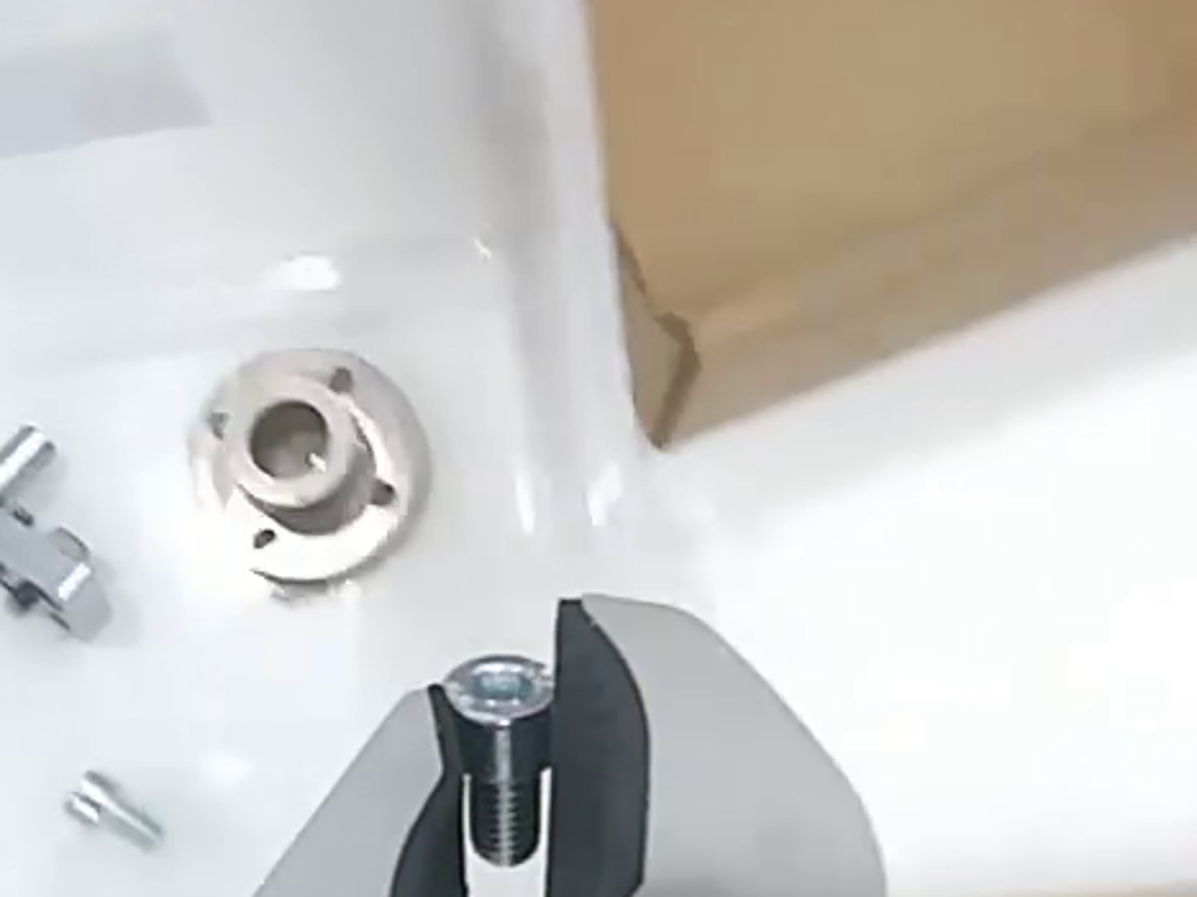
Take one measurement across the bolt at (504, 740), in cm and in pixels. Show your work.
Physical size ≈ 2.0 cm
Endpoints: (484, 657), (531, 853)
Size in the image = √((531 - 484)² + (853 - 657)²) = 202 px
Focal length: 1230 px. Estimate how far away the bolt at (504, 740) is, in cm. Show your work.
Depth = focal length × physical size / size in the image = 1230 × 2.0 / 202 = 12.2 cm
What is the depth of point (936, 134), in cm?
31.0
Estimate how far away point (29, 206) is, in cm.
27.4
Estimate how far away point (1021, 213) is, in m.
0.24
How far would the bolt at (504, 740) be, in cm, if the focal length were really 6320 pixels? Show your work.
Depth = focal length × physical size / size in the image = 6320 × 2.0 / 202 = 62.6 cm
